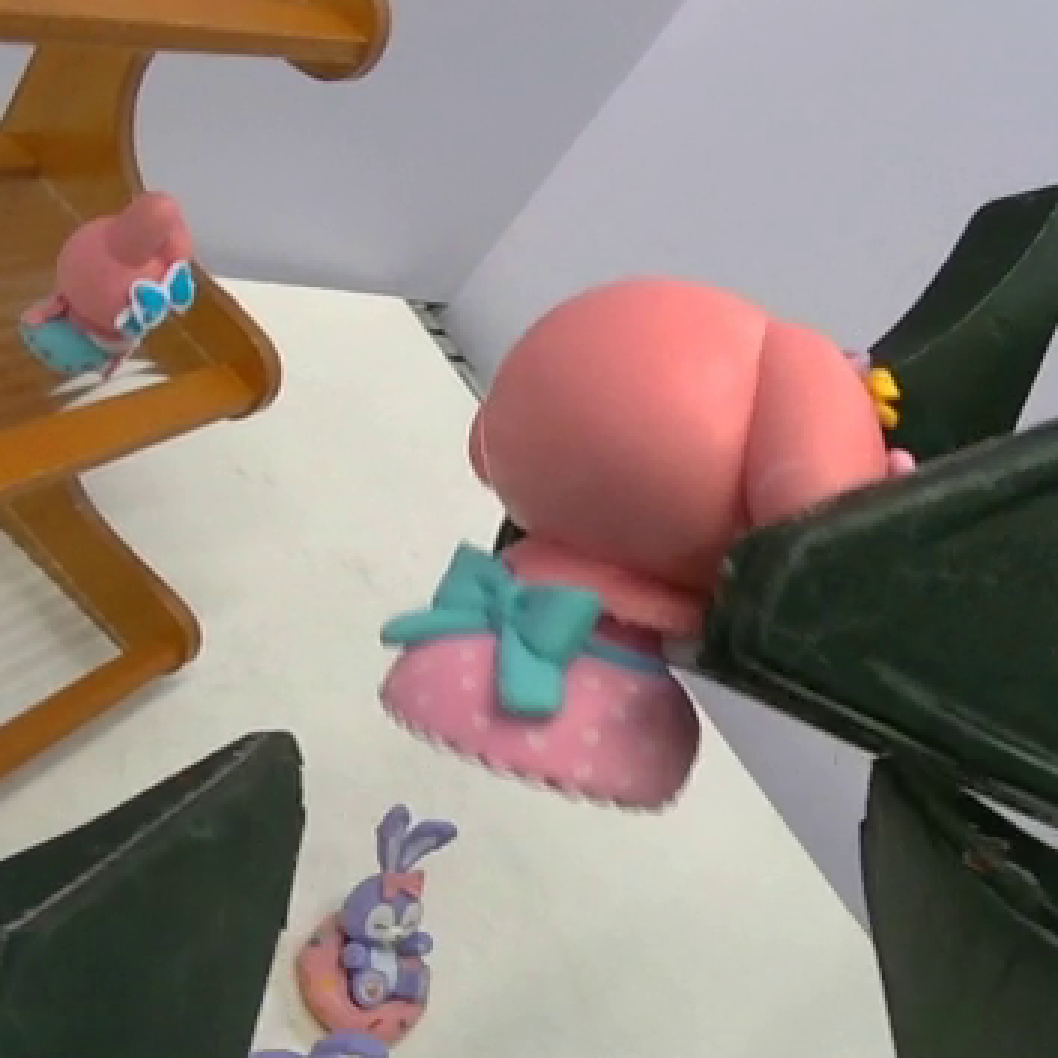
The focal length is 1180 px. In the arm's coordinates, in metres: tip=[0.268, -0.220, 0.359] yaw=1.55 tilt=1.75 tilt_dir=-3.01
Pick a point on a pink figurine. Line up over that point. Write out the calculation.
Pink figurine: pixel (664, 419)
Where the gripper would land: (576, 769)
Offset right in the image ≈ -0.023 m (measured parallel to the ground, though from here the point appears right of the landing spot)
Offset up in the image ≈ 0.000 m
Image right, in the arm's axes = (cos(yaw), sin(yaw)) = (cos(1.55), sin(1.55)) = (0.021, 1.000)
Image up, in the arm's axes = (-sin(yaw), cos(yaw)) = (-1.000, 0.021)
Move = offset right × image right + offset up × image up = -0.023 × (0.021, 1.000) + 0.000 × (-1.000, 0.021) = (0.000, -0.023) m
Goal = tip + move = (0.268, -0.220) + (0.000, -0.023) = (0.268, -0.243) m
Distance to move = √(0.000² + (-0.023)²) = 0.023 m
Lined up already (within 0.02 m)? 0.023 ≥ 0.02, so no
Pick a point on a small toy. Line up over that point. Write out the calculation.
Small toy: pixel (127, 276)
Where the gripper would land: (576, 769)
Offset right in the image ≈ -0.104 m
Offset up in the image ≈ 0.266 m
Image right, in the arm's axes = (cos(yaw), sin(yaw)) = (cos(1.55), sin(1.55)) = (0.021, 1.000)
Image up, in the arm's axes = (-sin(yaw), cos(yaw)) = (-1.000, 0.021)
Move = offset right × image right + offset up × image up = -0.104 × (0.021, 1.000) + 0.266 × (-1.000, 0.021) = (-0.268, -0.098) m
Goal = tip + move = (0.268, -0.220) + (-0.268, -0.098) = (0.000, -0.318) m
Distance to move = √((-0.268)² + (-0.098)²) = 0.285 m
Lined up already (within 0.02 m)? 0.285 ≥ 0.02, so no
